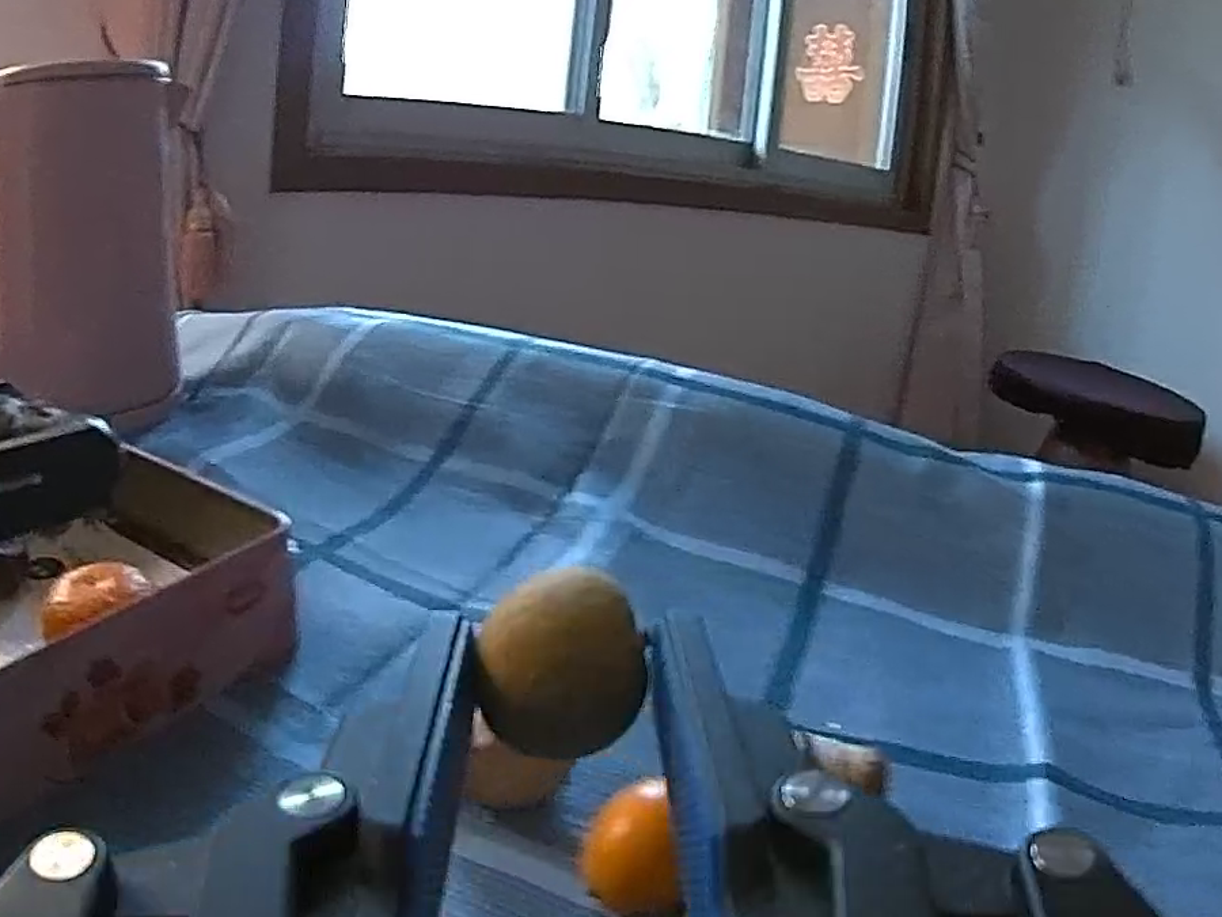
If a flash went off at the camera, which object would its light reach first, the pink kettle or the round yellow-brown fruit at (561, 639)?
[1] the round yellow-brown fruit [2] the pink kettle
1
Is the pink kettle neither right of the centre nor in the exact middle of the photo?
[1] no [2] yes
2
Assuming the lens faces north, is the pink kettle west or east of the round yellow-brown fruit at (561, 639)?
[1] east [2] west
2
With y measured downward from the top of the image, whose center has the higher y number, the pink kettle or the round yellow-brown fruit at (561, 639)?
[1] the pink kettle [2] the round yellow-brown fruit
2
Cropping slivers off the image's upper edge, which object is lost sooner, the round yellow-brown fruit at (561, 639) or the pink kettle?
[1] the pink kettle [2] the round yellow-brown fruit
1
